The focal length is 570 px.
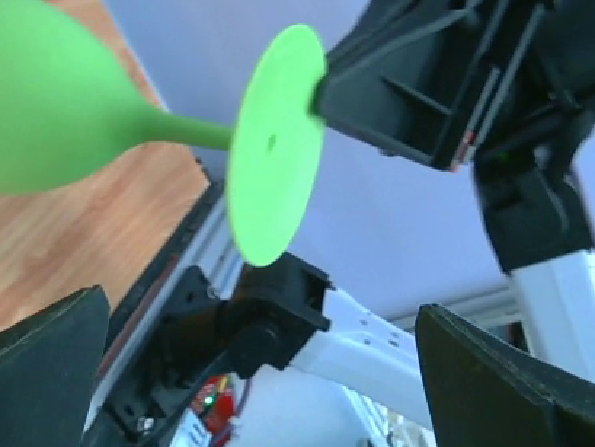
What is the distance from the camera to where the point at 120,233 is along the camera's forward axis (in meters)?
0.497

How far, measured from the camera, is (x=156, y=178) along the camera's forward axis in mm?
580

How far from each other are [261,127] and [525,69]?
0.704 feet

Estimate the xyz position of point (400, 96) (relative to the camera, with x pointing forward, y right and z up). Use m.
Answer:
(0.237, 0.042, 0.052)

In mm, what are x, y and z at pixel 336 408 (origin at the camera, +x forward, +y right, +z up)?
(789, 54, -257)

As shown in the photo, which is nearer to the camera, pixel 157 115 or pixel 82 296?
pixel 82 296

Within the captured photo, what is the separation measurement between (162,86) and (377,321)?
42.6 cm

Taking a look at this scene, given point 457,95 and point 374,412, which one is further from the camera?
point 374,412

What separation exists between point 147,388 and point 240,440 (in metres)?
0.149

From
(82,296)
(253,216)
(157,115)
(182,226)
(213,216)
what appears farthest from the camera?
(213,216)

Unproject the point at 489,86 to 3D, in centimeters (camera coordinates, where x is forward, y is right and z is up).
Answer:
(25.2, 8.3, 5.9)

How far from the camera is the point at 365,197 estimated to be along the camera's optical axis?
75.1 cm

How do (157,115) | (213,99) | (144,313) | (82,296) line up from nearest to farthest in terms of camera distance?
(82,296)
(157,115)
(144,313)
(213,99)

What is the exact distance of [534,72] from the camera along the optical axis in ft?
1.037

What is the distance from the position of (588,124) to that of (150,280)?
36.9cm

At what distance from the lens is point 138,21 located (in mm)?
681

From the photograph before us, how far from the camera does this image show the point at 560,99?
0.320m

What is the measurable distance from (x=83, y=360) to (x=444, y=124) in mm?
182

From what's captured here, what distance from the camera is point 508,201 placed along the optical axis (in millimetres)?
350

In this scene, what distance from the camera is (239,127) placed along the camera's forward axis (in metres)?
0.146

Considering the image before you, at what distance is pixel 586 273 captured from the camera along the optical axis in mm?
361

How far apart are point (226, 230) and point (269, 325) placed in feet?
0.909

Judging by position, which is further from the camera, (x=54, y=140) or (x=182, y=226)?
(x=182, y=226)
